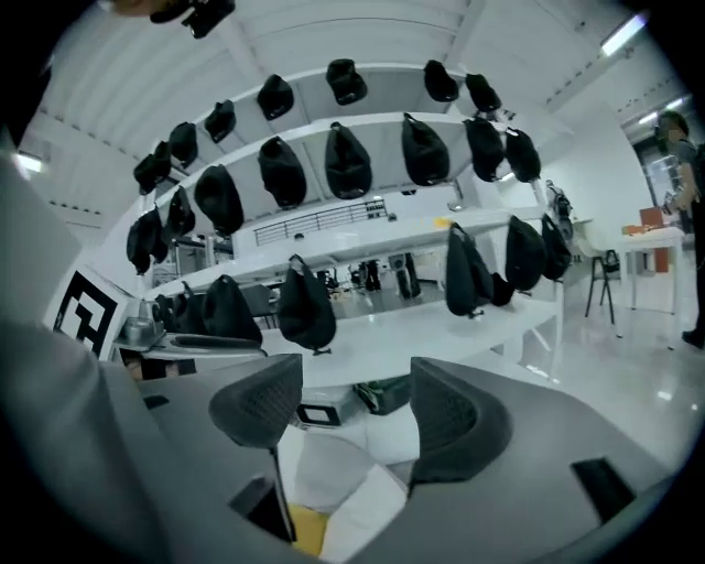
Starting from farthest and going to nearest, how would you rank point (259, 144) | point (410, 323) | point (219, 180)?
point (410, 323) > point (259, 144) > point (219, 180)

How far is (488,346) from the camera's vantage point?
448 mm

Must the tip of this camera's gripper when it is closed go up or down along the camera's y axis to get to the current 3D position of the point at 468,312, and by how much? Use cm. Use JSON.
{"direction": "down", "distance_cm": 5.1}

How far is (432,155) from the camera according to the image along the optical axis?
0.39 m

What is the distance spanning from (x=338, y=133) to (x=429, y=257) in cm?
295.5

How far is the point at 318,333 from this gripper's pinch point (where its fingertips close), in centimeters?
30.2

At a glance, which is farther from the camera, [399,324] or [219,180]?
[399,324]

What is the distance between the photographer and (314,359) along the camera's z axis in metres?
0.55

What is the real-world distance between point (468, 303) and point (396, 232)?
27.1 cm

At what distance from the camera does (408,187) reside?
3.361 ft

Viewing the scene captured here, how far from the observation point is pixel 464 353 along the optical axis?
0.45 m

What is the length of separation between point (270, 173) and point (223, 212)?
0.21 meters

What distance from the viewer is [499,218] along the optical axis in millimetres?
443

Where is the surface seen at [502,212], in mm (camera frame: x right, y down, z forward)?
(518, -219, 442)

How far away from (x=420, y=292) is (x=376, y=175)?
2535 mm

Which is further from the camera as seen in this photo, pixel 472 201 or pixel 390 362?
pixel 472 201

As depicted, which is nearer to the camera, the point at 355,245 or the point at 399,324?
the point at 355,245

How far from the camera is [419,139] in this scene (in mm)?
400

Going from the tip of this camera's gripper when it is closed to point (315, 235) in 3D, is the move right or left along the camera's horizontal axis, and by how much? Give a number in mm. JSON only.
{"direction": "left", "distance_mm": 100}

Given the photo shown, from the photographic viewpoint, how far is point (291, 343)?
73.9 cm

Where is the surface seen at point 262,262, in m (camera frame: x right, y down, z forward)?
(-0.269, -0.037, 0.460)

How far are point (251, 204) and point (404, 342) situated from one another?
3.443 feet

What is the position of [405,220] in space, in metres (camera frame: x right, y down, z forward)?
(0.151, -0.156, 0.454)

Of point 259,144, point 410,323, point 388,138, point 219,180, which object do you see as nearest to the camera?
point 219,180

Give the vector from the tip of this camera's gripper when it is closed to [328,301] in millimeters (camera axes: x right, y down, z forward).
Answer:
(-52, 10, 291)

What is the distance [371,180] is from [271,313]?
1.68 m

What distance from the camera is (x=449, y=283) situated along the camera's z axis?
1.368ft
